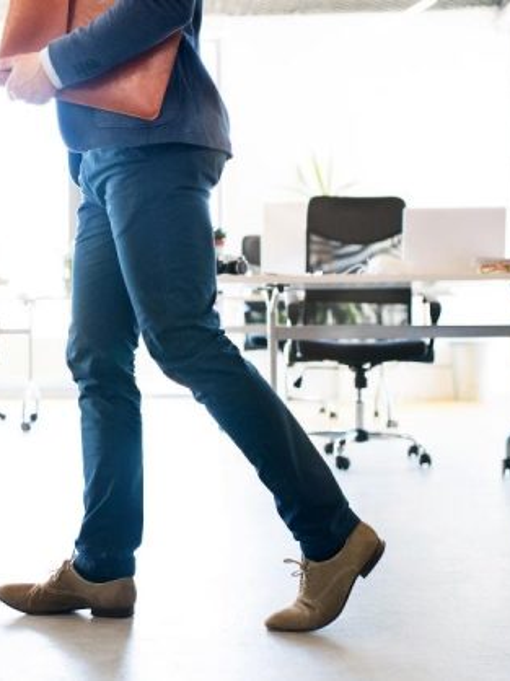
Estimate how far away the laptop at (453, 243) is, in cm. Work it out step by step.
Endpoints: (401, 240), (506, 239)
Real size: about 34.0 cm
Size in pixels = sqrt((506 - 401)^2 + (240 - 239)^2) = 105 px
Focal length: about 1180 px
Depth = focal length * real size / size in pixels = 1180 * 34.0 / 105 = 382.1 cm
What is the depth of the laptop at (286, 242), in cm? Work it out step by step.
Endpoints: (284, 201), (283, 274)
Real size: about 31.2 cm
Size in pixels = sqrt((284 - 283)^2 + (274 - 201)^2) = 73 px
Depth = focal length * real size / size in pixels = 1180 * 31.2 / 73 = 504.3 cm
